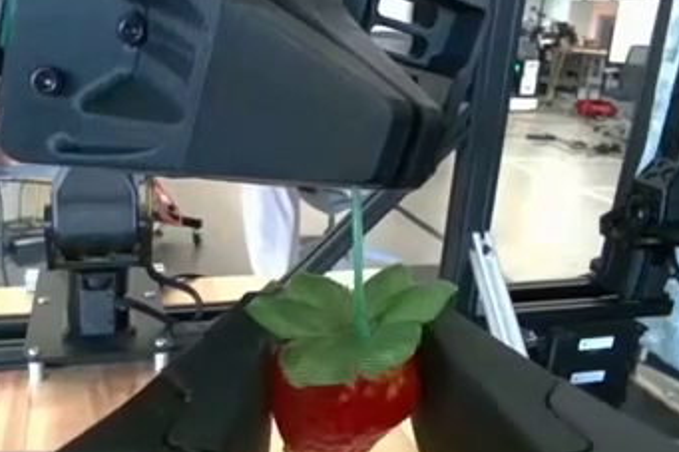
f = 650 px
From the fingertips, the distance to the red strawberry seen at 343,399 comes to 21 mm.
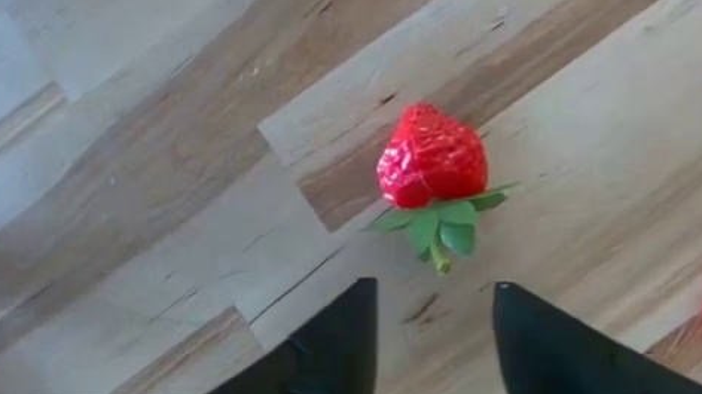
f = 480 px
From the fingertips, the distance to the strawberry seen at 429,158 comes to 39 mm.
